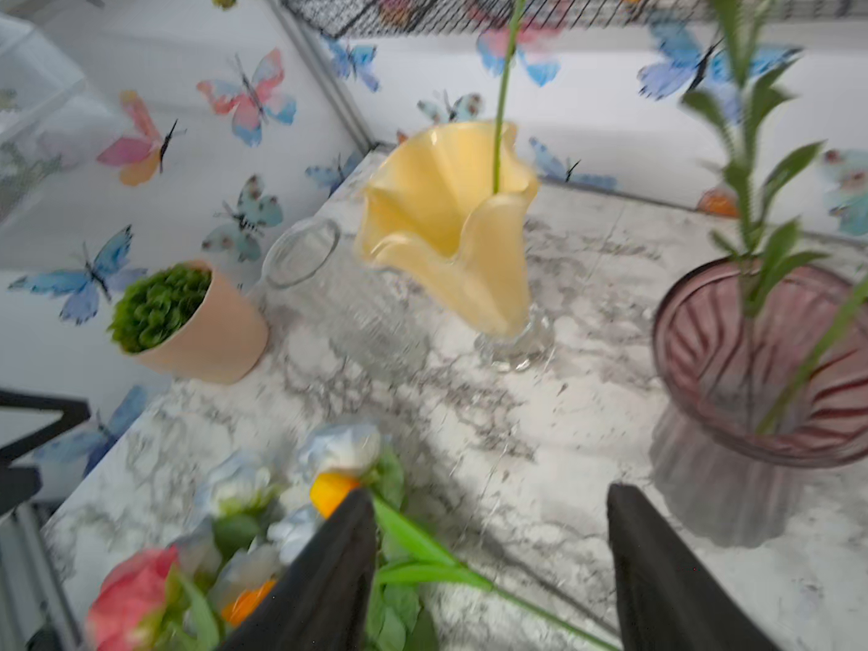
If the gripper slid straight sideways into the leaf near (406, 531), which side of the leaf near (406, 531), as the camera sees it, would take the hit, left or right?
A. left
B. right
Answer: B.
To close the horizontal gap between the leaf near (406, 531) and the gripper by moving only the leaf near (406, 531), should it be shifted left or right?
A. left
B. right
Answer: B.
